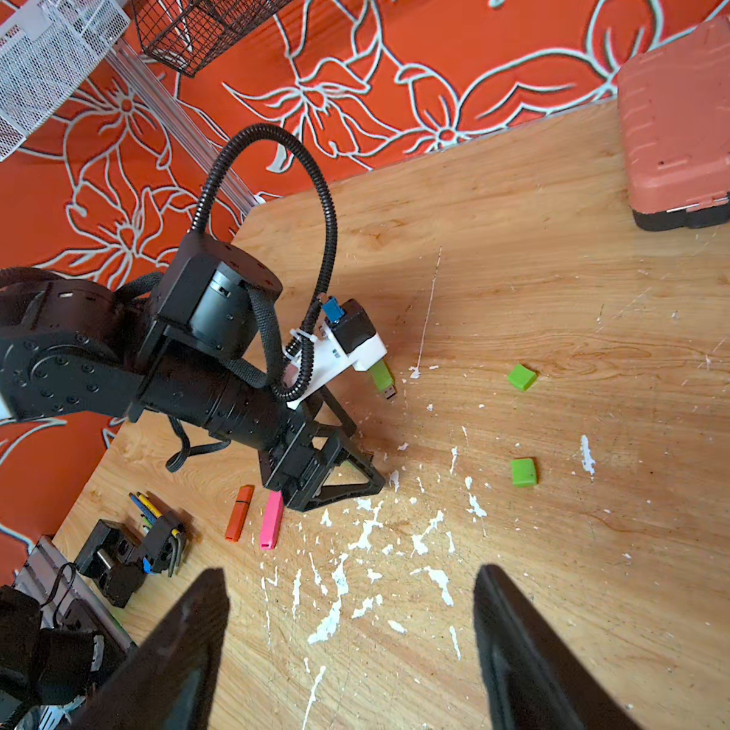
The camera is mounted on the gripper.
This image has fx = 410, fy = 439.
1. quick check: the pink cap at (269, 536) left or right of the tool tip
Hmm, left.
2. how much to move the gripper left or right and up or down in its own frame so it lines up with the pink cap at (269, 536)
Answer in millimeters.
You'd move 87 mm left and 249 mm down.
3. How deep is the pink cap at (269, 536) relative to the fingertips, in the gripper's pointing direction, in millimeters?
About 232 mm.
